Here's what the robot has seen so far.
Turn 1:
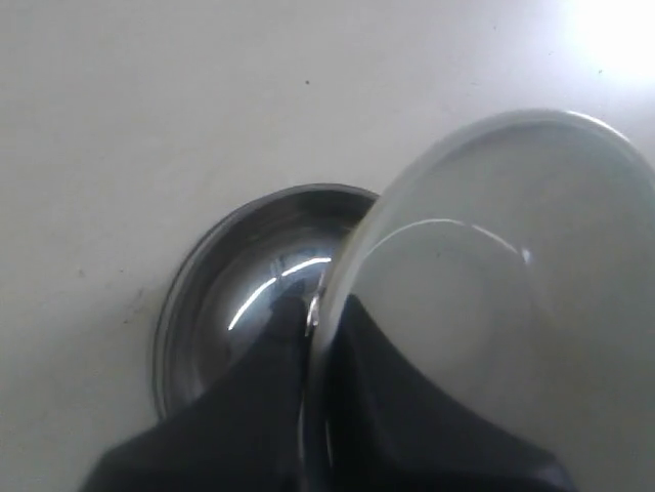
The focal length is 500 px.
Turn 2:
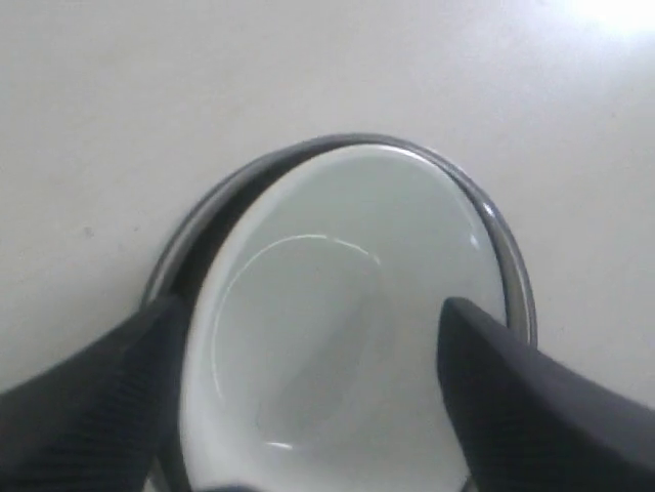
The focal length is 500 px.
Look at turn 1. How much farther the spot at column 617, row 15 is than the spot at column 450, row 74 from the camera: 4 inches.
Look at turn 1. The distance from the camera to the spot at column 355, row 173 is 13 inches.
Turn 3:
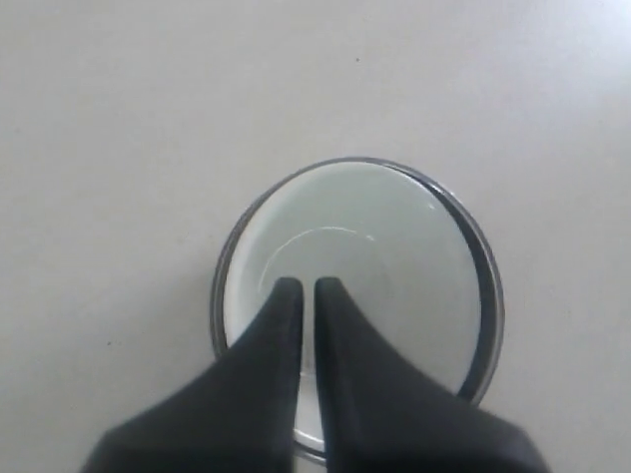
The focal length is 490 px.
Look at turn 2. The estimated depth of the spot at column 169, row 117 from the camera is 9 inches.
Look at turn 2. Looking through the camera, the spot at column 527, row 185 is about 12 inches away.
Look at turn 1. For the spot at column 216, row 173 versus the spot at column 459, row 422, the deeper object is the spot at column 216, row 173.
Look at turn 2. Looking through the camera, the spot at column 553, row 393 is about 3 inches away.
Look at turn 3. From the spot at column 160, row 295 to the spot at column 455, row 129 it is 9 inches.
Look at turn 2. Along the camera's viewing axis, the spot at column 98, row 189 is 8 inches out.
